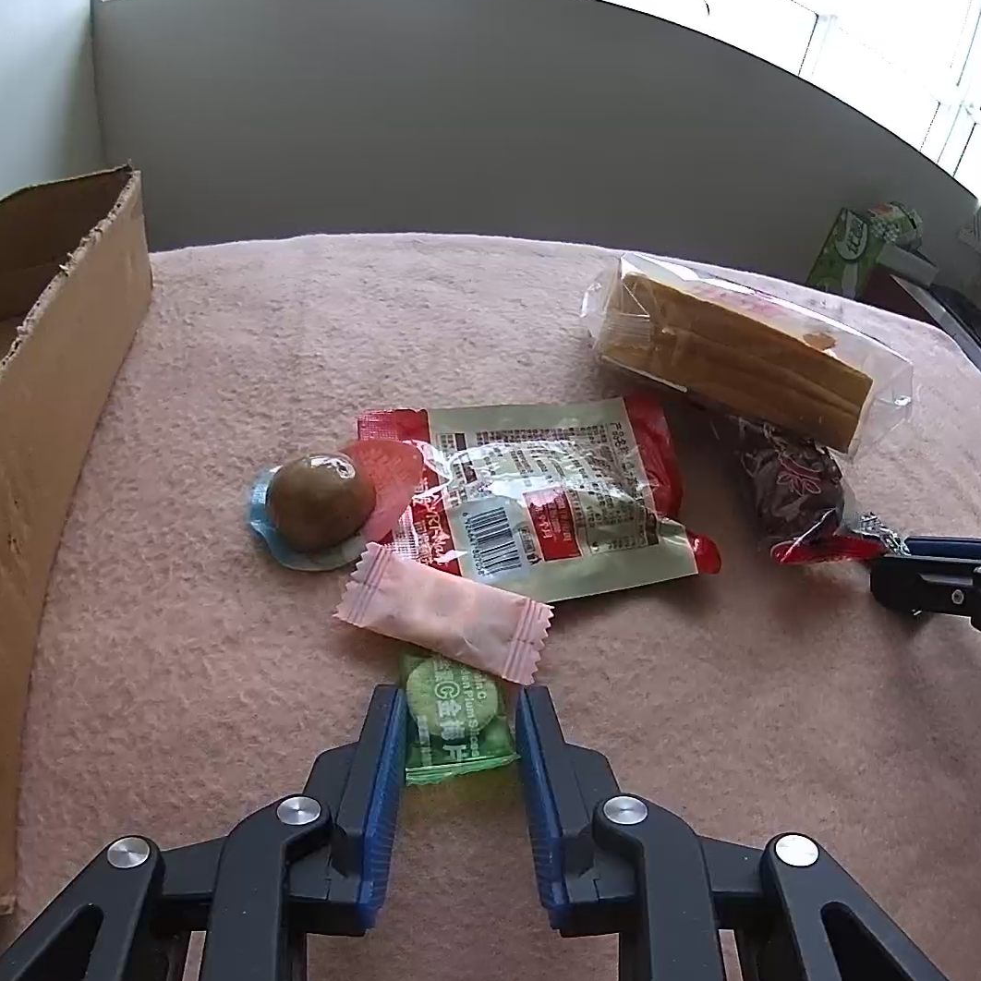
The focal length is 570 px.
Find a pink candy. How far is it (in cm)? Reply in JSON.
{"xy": [490, 628], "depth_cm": 13.3}
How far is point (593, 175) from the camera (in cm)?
63.4
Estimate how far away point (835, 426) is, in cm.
16.0
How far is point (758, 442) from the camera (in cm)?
17.3
